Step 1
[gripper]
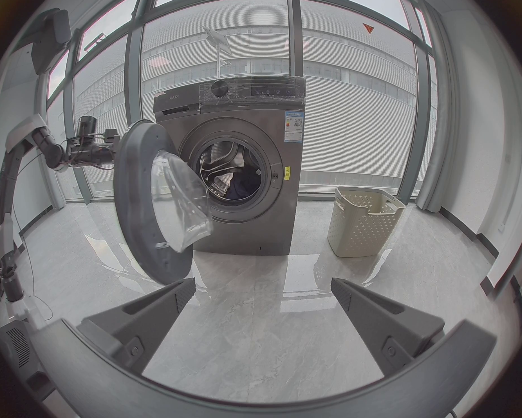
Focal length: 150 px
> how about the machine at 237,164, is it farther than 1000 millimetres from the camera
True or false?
False
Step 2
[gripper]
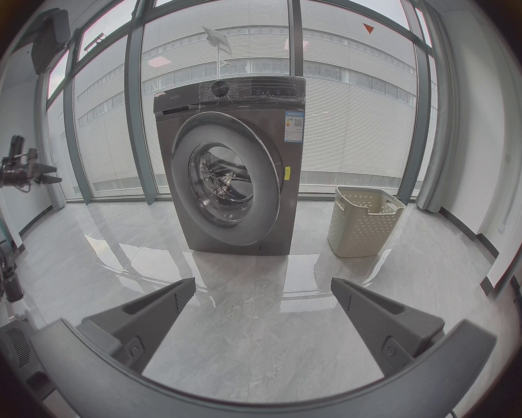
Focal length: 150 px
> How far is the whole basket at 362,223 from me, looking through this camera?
633 millimetres
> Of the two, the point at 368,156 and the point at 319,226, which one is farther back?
The point at 368,156
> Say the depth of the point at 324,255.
796 millimetres
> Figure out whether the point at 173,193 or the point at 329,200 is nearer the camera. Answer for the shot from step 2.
The point at 173,193
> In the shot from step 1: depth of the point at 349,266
709 millimetres
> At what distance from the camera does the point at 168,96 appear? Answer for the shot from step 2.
404 millimetres
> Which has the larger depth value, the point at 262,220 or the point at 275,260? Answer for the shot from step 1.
The point at 275,260
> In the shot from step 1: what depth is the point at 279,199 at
613 millimetres
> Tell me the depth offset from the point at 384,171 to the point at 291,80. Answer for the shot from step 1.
-887 millimetres
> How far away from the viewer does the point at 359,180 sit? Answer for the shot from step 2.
1352 millimetres
